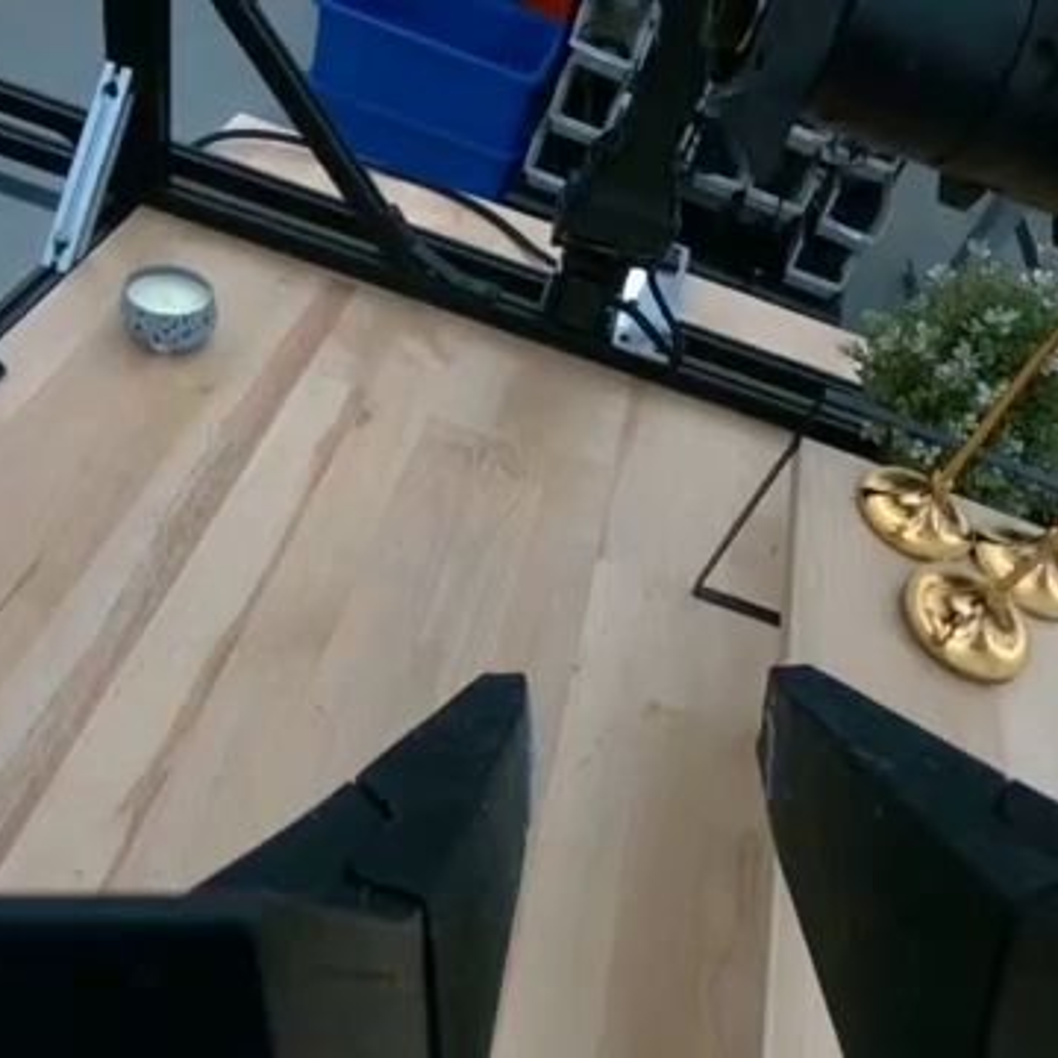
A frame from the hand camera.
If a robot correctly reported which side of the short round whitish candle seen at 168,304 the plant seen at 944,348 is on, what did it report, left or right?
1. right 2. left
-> 1
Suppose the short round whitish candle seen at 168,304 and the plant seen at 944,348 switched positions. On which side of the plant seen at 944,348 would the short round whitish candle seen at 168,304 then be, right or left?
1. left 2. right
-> 2
